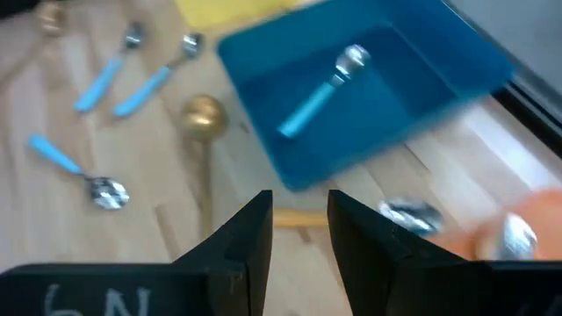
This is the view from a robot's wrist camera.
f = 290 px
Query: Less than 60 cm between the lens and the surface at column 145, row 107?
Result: Yes.
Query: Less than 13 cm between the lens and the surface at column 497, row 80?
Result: No.
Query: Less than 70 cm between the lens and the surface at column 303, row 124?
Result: Yes.
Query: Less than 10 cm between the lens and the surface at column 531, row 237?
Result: No.
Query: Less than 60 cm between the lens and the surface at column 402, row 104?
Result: Yes.
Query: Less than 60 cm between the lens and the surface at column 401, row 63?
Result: Yes.
